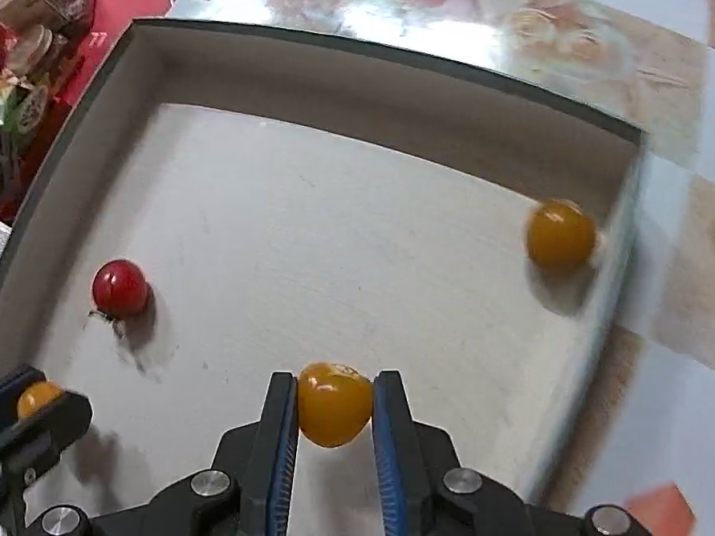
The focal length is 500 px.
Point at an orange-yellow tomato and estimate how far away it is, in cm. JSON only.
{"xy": [333, 395], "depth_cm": 11.2}
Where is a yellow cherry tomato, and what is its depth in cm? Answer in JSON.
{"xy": [43, 391], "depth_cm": 15.5}
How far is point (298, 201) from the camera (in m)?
0.177
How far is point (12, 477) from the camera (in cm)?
11.6
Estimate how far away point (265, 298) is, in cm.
17.0
